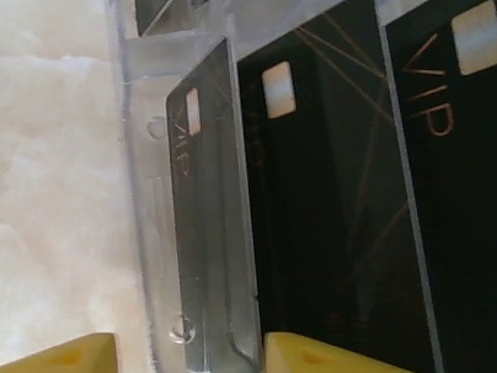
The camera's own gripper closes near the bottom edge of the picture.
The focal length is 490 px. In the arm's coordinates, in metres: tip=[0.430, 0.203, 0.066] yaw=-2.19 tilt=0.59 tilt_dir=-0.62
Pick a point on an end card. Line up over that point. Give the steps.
End card: pixel (214, 243)
Spot straight below the gripper: (191, 337)
Offset right in the image ≈ 0.005 m
Offset up in the image ≈ 0.022 m
Image right, in the arm's axes = (cos(yaw), sin(yaw)) = (cos(-2.19), sin(-2.19)) = (-0.580, -0.814)
Image up, in the arm's axes = (-sin(yaw), cos(yaw)) = (0.814, -0.580)
Move = offset right · image right + offset up · image up = 0.005 · (-0.580, -0.814) + 0.022 · (0.814, -0.580) = (0.015, -0.017) m
New position = tip + move = (0.430, 0.203) + (0.015, -0.017) = (0.445, 0.186) m
Length of the move = √(0.015² + (-0.017)²) = 0.023 m
Lined up to begin with (within 0.02 m)? 0.023 ≥ 0.02, so no
